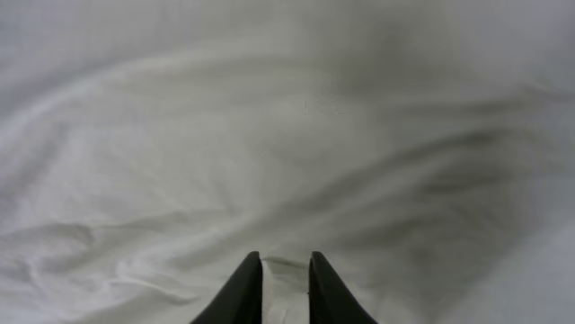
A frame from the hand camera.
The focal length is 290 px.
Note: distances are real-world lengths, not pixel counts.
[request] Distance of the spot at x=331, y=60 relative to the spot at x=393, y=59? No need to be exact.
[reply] 4 cm
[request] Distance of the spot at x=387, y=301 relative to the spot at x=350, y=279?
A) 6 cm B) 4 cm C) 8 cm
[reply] B
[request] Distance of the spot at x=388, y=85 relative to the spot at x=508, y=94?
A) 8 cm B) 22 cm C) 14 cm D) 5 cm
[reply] A
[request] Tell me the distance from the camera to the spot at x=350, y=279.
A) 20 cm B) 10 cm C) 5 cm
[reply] A
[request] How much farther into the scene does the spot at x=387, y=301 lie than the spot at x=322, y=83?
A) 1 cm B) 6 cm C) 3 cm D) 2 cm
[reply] B
